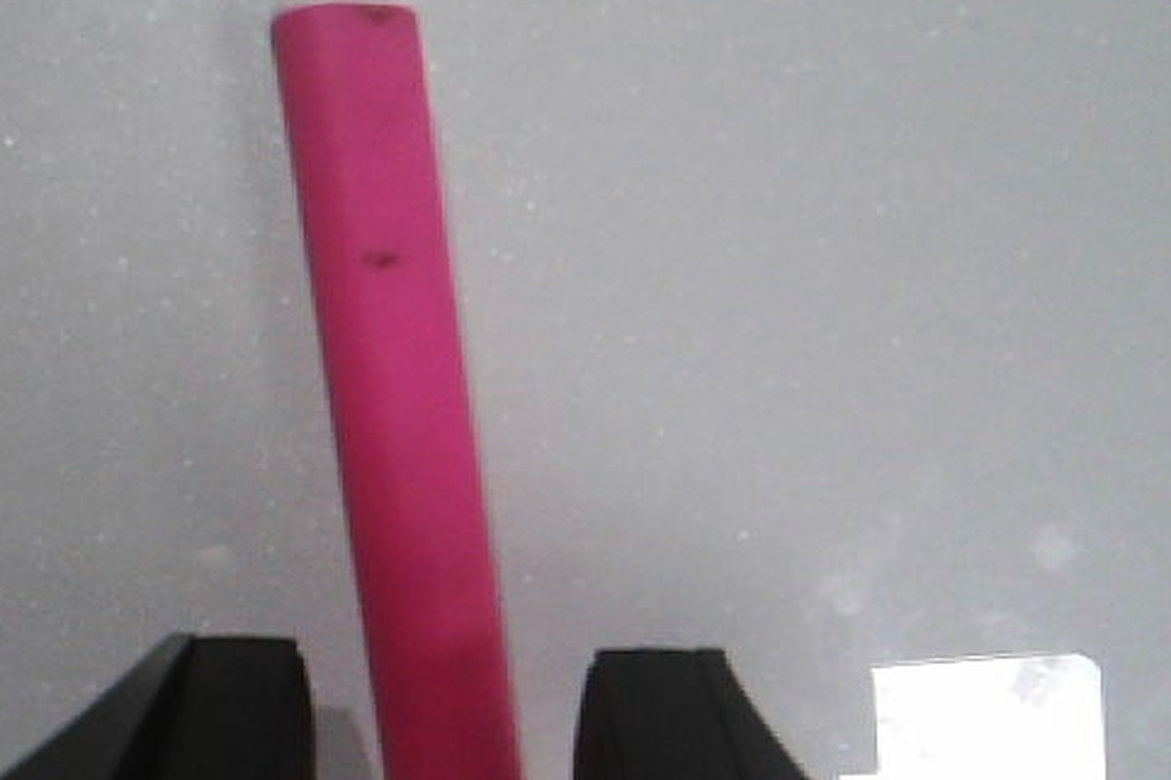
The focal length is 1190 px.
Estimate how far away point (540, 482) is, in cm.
13.7
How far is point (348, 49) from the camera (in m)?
0.128
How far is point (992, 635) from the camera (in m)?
0.139
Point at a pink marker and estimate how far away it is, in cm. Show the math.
Pixel: (402, 414)
Endpoints: (345, 503), (482, 484)
Size in the image = √((482 - 345)² + (503 - 484)²) = 138 px
Physical size ≈ 1.5 cm
Depth = focal length · physical size / size in the image = 1190 · 1.5 / 138 = 12.9 cm
